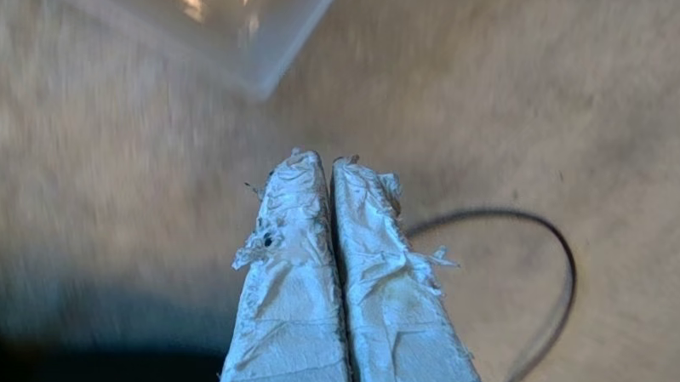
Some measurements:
Measure how far the spot at pixel (421,42) and the spot at pixel (512,345) are from each other. Measure in inches.
=> 16.9 inches
Find the depth of the spot at pixel (425,133). Measure in inches.
=> 19.5 inches
Looking at this photo, what's the depth of the spot at pixel (421,42), in inches?
=> 17.7 inches
I'd like the distance from the camera to the spot at pixel (512,345). Measure in inches.
=> 27.8 inches
The spot at pixel (96,99) is how far from the camera, in inches?
=> 15.9 inches
What's the 3D distance the spot at pixel (96,99) to the spot at pixel (116,348), in inches?
=> 10.4 inches
Along the viewing direction, how far away is the spot at pixel (116,348), in inches?
=> 20.9 inches
